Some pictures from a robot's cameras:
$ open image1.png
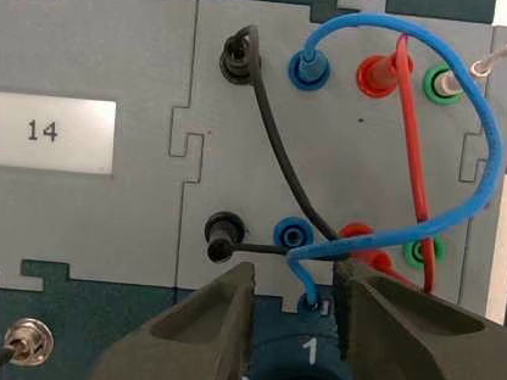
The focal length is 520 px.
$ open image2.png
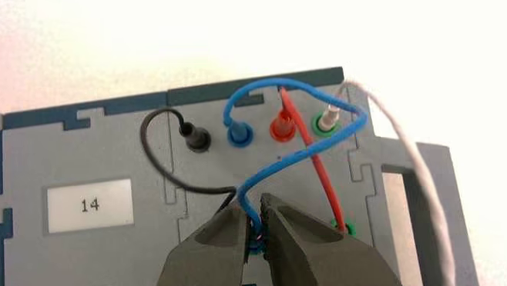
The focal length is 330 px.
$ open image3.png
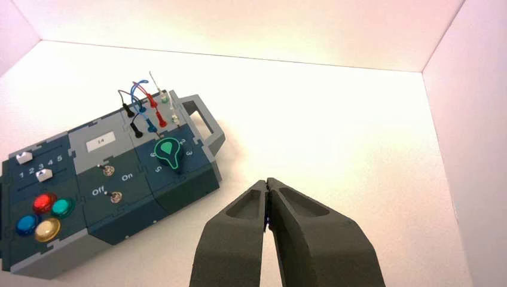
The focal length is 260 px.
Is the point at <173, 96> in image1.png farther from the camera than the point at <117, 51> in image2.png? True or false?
False

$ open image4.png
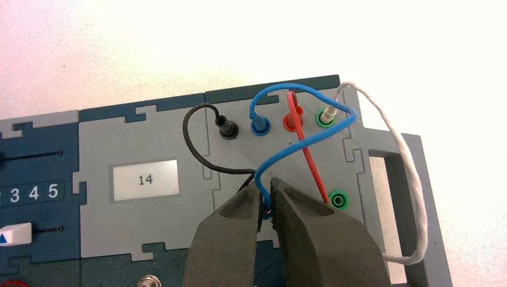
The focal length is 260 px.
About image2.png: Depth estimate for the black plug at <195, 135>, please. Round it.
16 cm

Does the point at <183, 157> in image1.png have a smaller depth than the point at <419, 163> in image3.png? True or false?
True

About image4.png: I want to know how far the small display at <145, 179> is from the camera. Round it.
18 cm

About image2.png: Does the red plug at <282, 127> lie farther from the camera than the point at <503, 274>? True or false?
False

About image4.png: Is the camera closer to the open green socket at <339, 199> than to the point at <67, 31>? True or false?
True

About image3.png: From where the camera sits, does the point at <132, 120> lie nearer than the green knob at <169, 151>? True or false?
False

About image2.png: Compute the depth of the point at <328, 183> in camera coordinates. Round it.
17 cm

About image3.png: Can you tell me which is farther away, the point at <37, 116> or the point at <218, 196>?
The point at <37, 116>

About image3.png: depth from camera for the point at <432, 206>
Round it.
43 cm

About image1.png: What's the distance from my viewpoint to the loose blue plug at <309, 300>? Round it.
18 cm

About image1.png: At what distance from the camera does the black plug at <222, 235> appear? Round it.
17 cm

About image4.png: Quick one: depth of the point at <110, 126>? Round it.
19 cm

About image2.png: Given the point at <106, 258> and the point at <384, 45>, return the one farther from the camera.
The point at <384, 45>

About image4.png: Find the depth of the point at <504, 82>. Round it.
22 cm

